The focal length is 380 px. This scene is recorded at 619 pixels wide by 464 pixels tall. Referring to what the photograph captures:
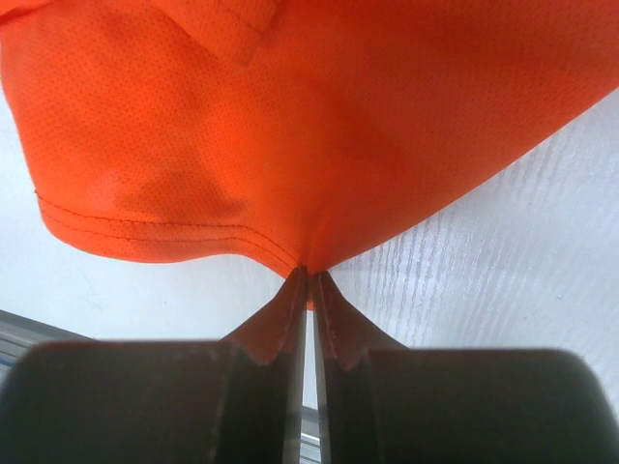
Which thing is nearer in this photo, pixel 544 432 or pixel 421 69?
pixel 544 432

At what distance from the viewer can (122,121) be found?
0.371ft

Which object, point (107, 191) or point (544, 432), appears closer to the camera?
point (544, 432)

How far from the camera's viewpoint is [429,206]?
11.7 centimetres

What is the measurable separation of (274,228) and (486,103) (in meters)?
0.080

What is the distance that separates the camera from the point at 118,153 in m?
0.118

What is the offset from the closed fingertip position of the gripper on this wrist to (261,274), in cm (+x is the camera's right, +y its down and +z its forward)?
(-2.0, -0.1, 1.5)

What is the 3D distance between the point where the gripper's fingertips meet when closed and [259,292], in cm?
3.3

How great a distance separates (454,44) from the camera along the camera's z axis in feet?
0.298

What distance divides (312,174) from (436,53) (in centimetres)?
5.0

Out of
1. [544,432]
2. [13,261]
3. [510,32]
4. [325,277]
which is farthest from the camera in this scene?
[13,261]

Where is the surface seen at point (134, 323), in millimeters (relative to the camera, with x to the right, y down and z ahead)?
(-108, 53, 230)

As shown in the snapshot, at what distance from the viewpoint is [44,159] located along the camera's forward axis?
0.120 m

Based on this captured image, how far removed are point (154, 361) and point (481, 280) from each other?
0.121 meters

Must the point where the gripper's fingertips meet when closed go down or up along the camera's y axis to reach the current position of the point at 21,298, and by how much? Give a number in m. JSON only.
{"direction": "down", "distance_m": 0.025}

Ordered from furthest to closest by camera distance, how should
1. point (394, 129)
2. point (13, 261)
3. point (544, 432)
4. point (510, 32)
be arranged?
point (13, 261) → point (394, 129) → point (510, 32) → point (544, 432)

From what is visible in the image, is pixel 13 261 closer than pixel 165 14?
No

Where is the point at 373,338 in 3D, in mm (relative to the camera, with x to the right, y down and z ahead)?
(13, 22, 80)

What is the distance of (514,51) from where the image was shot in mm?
88

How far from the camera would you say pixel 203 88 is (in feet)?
0.364

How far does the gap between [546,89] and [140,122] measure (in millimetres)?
111

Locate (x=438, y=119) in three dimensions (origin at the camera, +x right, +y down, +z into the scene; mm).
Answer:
(35, -32, 102)

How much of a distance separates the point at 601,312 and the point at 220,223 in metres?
0.133

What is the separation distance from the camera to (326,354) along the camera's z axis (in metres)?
0.071

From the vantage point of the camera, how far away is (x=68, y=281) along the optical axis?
0.737 feet

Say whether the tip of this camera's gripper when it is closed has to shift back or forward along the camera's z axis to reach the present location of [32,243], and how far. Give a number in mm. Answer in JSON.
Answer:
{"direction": "forward", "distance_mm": 61}
